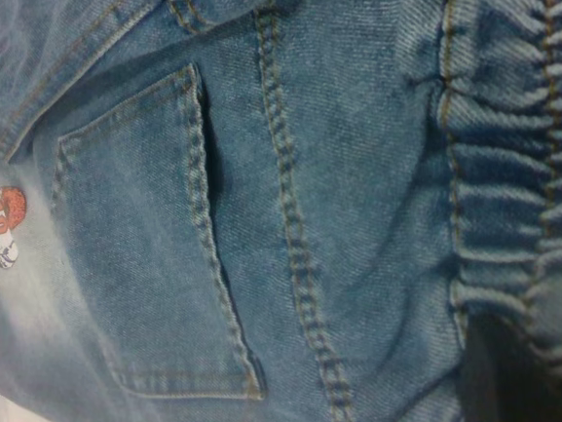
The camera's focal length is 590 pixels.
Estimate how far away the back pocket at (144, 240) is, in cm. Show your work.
Physical span ≈ 12.0 cm
Edge pixels: (118, 105), (176, 396)
Span in the image = sqrt((176 - 118)^2 + (396 - 105)^2) = 297 px
Depth = focal length * physical span / span in the image = 590 * 12.0 / 297 = 23.8 cm
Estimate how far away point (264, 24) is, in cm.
17.1
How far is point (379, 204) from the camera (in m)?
0.15
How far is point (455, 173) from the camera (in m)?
0.14
